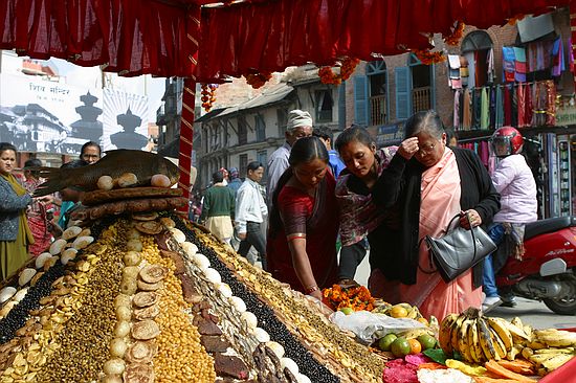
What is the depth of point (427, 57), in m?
2.796
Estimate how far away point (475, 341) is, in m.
1.876
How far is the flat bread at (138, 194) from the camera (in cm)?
180.5
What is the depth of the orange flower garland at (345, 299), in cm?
254.1
